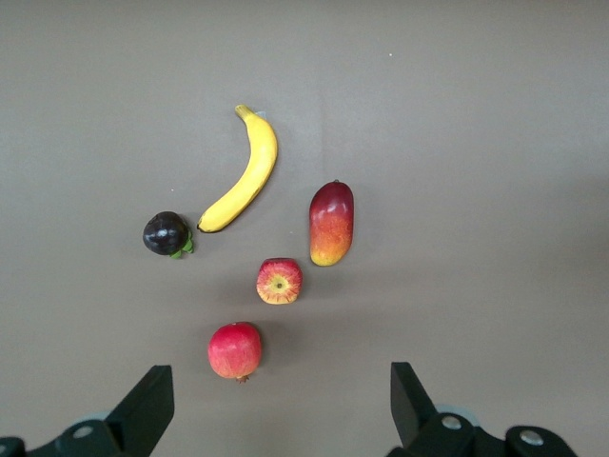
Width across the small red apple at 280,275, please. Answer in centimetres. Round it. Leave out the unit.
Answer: 6
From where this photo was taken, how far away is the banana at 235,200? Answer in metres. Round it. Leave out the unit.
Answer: 0.52
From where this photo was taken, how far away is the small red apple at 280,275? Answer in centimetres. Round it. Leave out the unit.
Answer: 51
